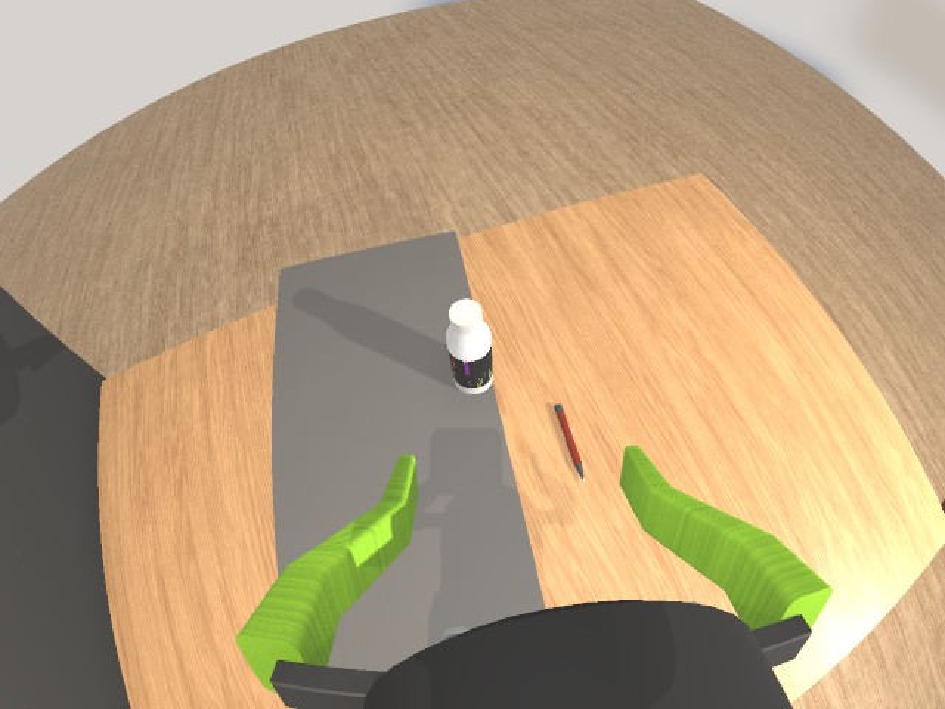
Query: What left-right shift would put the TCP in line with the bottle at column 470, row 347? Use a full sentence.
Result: The lateral shift required before the jaws line up with the bottle at column 470, row 347 is 0.014 m left.
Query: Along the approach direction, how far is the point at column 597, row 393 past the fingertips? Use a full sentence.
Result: Depth-wise, along the approach, the point at column 597, row 393 lies in front of the fingers by 0.338 m.
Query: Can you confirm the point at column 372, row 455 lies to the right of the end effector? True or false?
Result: False.
